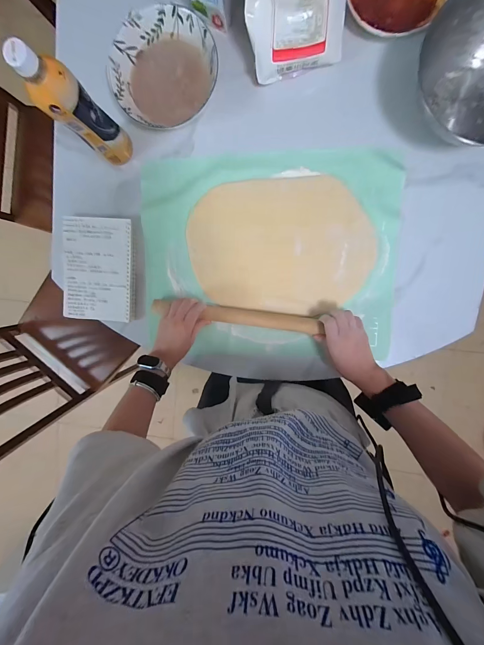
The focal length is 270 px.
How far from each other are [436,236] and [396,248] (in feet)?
0.218

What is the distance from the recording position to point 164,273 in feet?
1.738

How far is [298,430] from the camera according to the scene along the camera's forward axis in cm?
33.7

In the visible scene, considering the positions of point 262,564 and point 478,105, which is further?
point 478,105

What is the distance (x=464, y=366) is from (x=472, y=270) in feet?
2.878

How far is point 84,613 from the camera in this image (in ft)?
0.530

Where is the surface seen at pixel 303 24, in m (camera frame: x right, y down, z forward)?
(0.090, -0.434, 0.390)

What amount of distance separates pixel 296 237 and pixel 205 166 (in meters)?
0.221

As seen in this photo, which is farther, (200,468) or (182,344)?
(182,344)

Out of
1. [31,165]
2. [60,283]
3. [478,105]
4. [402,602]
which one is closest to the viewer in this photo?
[402,602]

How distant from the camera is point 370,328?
513mm

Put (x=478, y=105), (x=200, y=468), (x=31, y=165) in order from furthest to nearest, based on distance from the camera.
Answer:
(x=31, y=165) → (x=478, y=105) → (x=200, y=468)

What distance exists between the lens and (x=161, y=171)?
1.713 feet

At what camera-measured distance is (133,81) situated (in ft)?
1.543

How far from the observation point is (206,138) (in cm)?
48.8

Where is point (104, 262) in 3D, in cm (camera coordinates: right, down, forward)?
(-27.0, -11.8, 52.5)

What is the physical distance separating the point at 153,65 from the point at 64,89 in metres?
0.191

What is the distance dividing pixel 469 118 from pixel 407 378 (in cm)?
97.0

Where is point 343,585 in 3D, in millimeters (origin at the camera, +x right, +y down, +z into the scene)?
(68, 176, 178)

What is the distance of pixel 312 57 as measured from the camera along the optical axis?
425mm

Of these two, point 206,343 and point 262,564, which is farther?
point 206,343

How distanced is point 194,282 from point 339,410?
0.356 meters

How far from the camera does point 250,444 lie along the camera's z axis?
290mm
